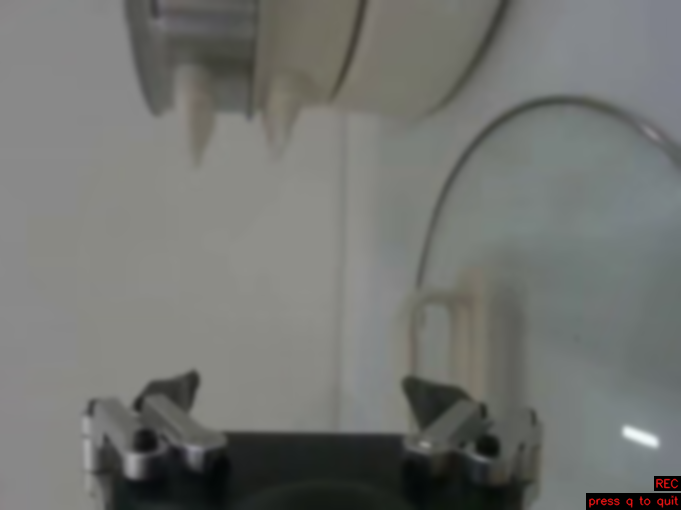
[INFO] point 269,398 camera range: 68.9 cm.
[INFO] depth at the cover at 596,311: 25.3 cm.
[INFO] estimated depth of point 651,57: 22.5 cm.
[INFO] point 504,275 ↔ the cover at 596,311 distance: 7.5 cm.
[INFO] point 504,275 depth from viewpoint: 32.5 cm.
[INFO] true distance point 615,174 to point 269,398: 54.6 cm.
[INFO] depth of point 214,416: 67.6 cm.
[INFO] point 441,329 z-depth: 40.5 cm.
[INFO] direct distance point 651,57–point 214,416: 61.3 cm.
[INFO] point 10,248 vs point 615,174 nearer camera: Point 615,174.
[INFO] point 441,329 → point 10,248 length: 54.5 cm.
